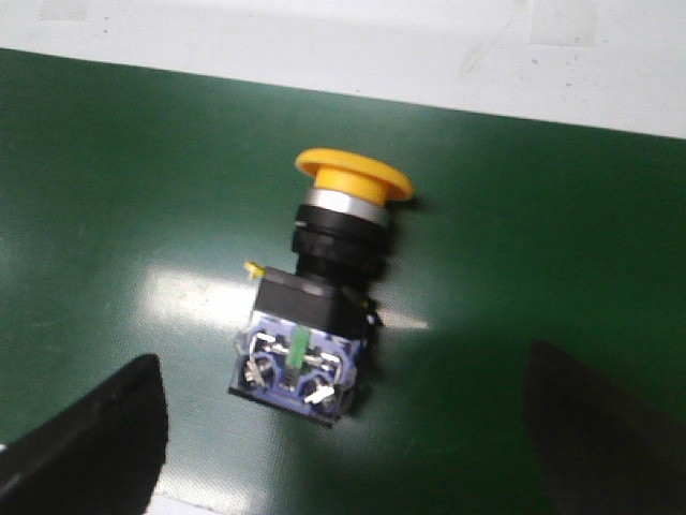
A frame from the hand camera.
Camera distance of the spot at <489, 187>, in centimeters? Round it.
~18 centimeters
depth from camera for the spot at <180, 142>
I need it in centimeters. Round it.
~21 centimeters
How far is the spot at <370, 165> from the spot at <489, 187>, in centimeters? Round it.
~5 centimeters
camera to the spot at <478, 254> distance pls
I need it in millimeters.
~179 millimeters
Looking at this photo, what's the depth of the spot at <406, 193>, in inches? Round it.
~7 inches
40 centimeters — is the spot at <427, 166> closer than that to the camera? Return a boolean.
true
